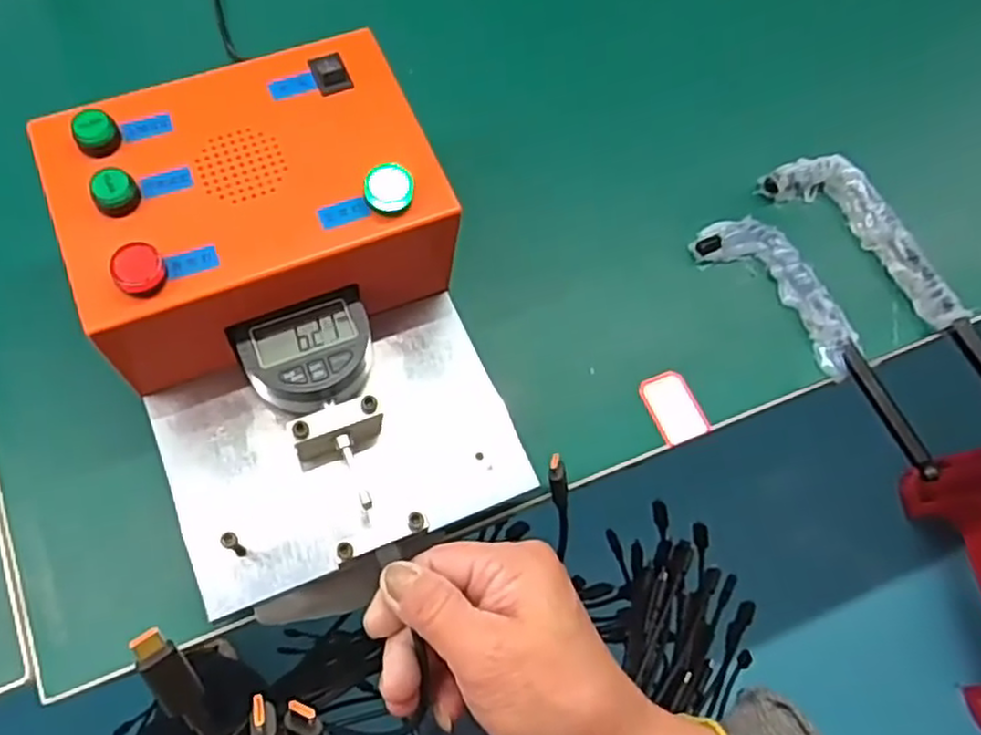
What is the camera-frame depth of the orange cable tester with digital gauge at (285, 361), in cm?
31.4
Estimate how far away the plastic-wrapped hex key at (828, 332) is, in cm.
36.6
